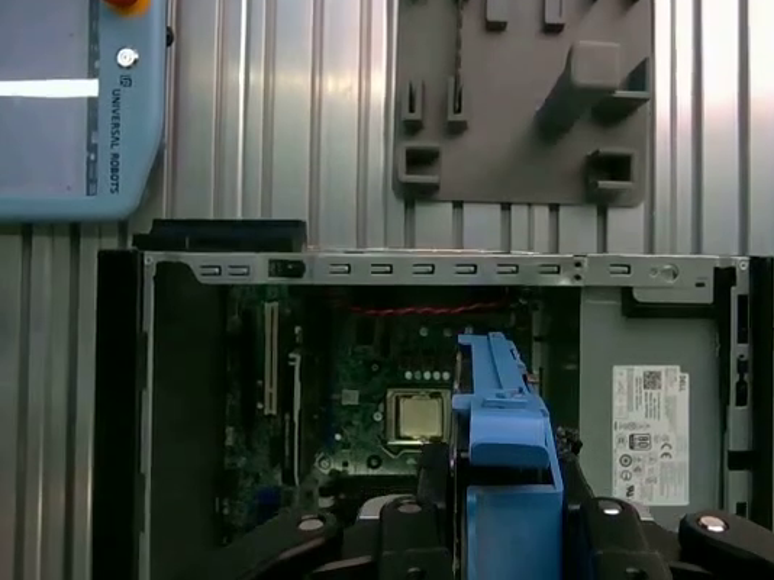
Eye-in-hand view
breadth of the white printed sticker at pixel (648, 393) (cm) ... 4.1
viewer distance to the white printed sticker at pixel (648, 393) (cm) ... 31.6
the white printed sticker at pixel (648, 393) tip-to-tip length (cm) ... 7.7
